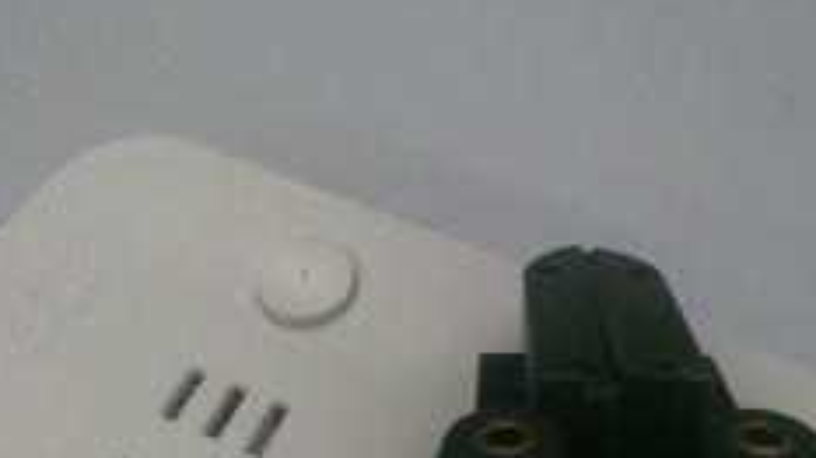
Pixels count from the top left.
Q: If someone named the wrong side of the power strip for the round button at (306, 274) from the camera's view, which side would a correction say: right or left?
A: right
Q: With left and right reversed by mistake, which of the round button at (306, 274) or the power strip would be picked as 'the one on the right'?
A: the power strip
